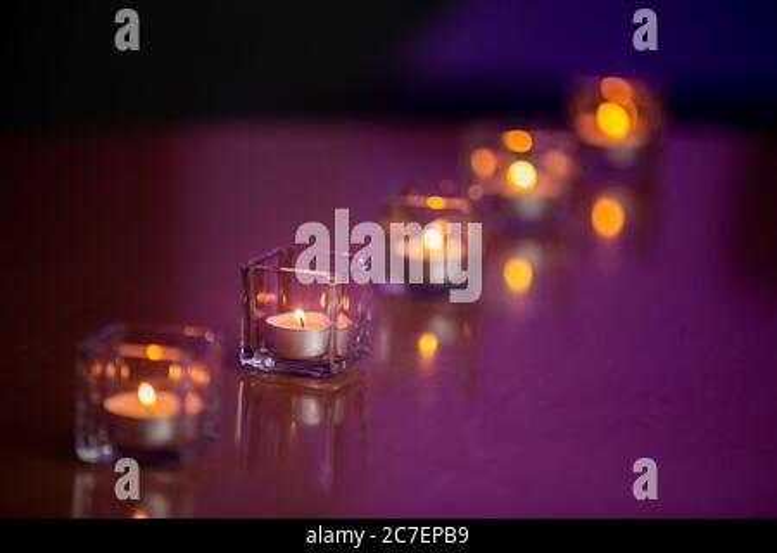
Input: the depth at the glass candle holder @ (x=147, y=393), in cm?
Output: Close to 81.0 centimeters.
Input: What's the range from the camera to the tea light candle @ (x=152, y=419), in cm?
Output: The tea light candle @ (x=152, y=419) sits about 80.0 centimeters away.
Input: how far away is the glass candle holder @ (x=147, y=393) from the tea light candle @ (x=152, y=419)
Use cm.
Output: ~1.4 centimeters
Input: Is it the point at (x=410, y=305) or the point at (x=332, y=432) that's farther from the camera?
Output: The point at (x=410, y=305), it's more distant.
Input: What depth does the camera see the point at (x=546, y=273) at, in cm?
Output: Somewhere near 114.7 centimeters.
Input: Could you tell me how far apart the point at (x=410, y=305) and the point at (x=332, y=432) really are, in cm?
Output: approx 20.9 centimeters
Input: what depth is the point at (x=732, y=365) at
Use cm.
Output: 97.8 centimeters from the camera.
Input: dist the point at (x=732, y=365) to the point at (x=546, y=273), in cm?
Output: About 19.1 centimeters apart.
